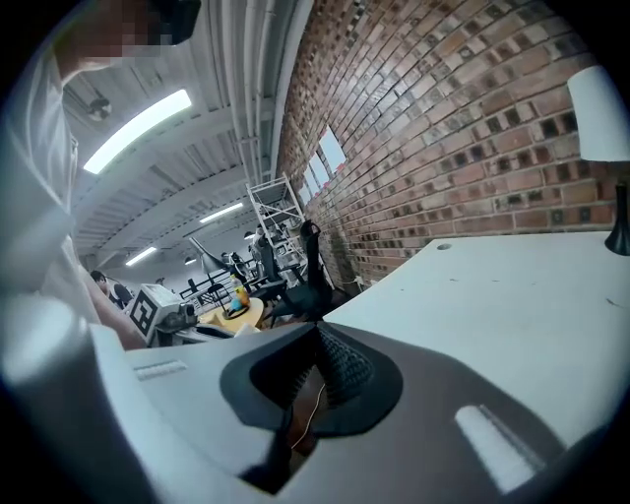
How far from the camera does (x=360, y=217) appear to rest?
1.047 m

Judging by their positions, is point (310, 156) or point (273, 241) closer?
point (310, 156)

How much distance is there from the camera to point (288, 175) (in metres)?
2.164

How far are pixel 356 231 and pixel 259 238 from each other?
157.8 centimetres

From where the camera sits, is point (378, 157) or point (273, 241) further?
point (273, 241)

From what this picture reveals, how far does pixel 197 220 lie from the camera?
3.675m

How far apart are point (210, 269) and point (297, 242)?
69.20 inches

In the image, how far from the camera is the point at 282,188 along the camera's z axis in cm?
246.0

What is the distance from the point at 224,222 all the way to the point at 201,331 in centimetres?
463.9

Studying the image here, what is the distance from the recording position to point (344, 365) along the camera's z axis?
0.236 ft

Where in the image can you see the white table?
(512, 296)

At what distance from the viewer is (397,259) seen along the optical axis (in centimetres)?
86.9

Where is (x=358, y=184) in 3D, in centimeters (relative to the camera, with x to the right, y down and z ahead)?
(29.4, -43.1, 91.5)

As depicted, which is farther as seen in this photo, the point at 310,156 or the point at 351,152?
the point at 310,156

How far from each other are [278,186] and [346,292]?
197.1 centimetres

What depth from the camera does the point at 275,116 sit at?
1.628m

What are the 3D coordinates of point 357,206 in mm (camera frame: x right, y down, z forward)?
(314, -314, 1027)

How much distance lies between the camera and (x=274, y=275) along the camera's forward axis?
6.546ft
